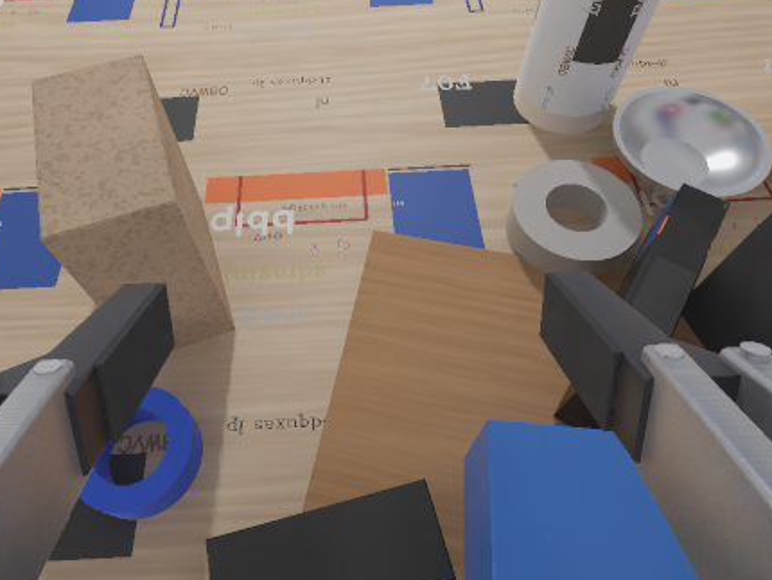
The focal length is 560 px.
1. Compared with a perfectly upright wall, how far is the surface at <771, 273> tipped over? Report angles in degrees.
0
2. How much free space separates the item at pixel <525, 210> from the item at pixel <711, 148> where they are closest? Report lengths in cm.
1.2
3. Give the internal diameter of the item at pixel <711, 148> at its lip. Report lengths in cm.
7.8
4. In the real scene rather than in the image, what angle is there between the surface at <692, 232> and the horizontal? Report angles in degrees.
0
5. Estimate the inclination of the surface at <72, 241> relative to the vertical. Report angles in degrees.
1
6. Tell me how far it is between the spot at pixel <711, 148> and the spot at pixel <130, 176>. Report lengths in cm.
32.8
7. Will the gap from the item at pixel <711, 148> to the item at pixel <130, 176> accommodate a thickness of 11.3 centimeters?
Yes.
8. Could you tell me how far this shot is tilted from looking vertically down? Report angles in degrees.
29
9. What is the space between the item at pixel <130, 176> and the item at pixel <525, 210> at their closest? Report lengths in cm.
15.5
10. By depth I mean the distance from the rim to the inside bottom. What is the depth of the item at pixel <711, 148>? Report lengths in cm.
2.0
